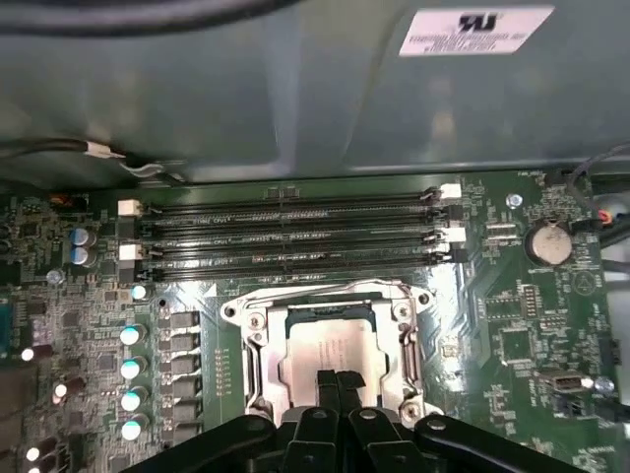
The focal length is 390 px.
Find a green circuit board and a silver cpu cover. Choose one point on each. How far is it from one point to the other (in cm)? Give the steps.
Green circuit board: at (513, 319), depth ≈ 19.3 cm
Silver cpu cover: at (285, 352), depth ≈ 17.9 cm
Difference in the image plane ≈ 11.3 cm
Depth difference = 19.3 - 17.9 = 1.4 cm
Distance = sqrt(difference in the image plane^2 + depth difference^2) = sqrt(11.3^2 + 1.4^2) = 11.4 cm
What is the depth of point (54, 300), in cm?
18.3
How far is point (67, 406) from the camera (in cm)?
17.8
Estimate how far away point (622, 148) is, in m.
0.17
